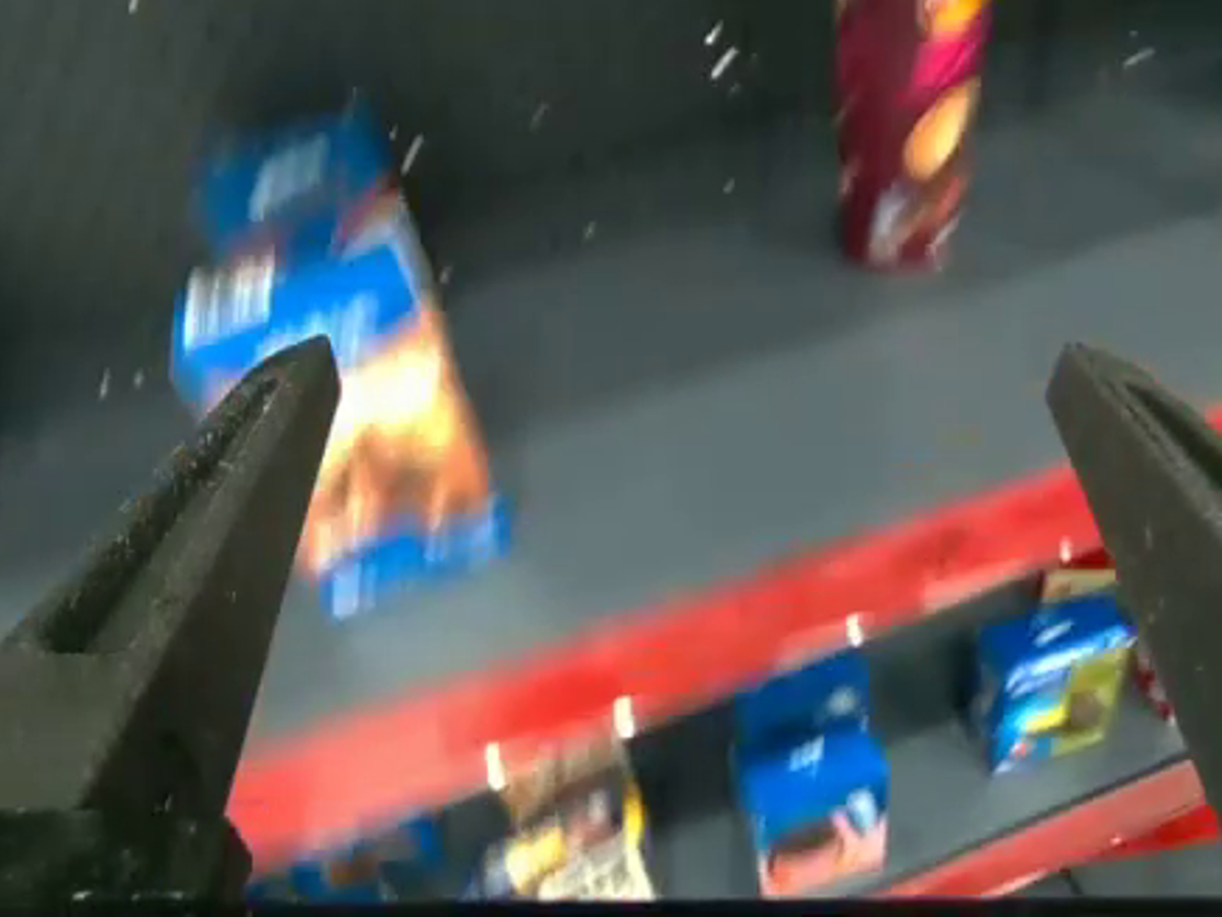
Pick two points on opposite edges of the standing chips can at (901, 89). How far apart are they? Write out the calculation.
Real size: about 6.6 cm
Endpoints: (836, 89), (979, 89)
Size in the image = 979 - 836 = 143 px
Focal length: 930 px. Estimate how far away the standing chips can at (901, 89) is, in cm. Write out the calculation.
Distance = focal length * real size / size in the image = 930 * 6.6 / 143 = 42.9 cm
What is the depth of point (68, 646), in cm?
7.9
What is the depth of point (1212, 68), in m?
0.609
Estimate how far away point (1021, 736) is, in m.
0.658
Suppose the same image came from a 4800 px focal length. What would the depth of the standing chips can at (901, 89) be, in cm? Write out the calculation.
Distance = focal length * real size / size in the image = 4800 * 6.6 / 143 = 221.5 cm
